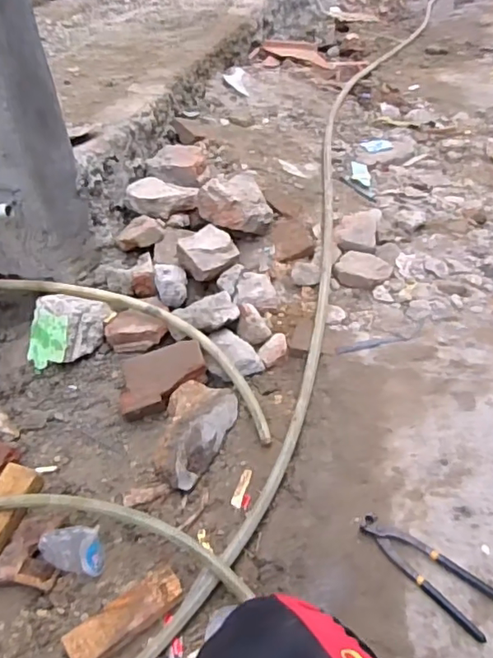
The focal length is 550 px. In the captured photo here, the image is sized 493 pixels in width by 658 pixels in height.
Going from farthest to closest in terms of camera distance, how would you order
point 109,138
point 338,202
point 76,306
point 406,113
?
point 406,113 → point 338,202 → point 109,138 → point 76,306

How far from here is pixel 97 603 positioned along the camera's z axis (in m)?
0.830

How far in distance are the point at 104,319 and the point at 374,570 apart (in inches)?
26.56

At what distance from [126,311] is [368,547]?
639 millimetres

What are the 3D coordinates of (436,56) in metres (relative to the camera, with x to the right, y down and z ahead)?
(0.833, -1.181, 2.363)

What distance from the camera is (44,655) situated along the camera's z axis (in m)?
0.786

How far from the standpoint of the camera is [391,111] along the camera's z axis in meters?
1.767

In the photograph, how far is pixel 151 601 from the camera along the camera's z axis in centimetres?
78.2

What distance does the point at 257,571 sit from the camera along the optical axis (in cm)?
83.0

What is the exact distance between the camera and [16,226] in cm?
106.7

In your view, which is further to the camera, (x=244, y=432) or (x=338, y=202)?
(x=338, y=202)

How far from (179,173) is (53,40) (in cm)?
82.6

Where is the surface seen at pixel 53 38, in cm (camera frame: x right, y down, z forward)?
(-58.5, -89.1, 178.4)

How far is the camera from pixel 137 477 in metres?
0.951

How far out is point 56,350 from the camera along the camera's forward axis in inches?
41.43

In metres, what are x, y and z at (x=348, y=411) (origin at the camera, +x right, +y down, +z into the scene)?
(0.185, 0.149, 0.959)

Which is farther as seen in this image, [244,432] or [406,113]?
[406,113]

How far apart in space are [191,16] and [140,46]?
0.305m

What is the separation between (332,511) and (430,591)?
7.12 inches

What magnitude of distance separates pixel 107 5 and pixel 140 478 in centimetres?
178.1

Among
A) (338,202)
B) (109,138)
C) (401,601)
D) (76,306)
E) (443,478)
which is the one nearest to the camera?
(401,601)

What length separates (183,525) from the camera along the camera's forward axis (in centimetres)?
88.5

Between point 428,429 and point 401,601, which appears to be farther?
point 428,429
